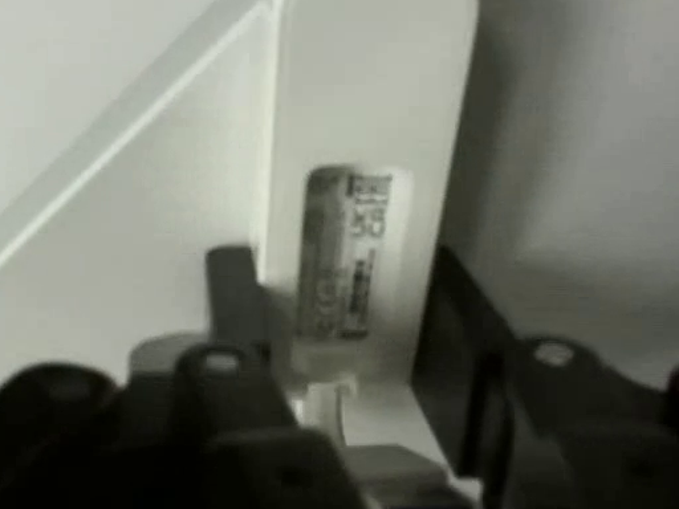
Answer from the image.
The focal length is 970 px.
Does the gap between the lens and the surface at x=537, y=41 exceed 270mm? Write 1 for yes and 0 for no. 0
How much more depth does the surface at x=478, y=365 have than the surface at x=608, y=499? approx. 42mm
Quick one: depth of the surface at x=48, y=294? approx. 172mm
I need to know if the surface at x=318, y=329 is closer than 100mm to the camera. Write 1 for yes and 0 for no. 0
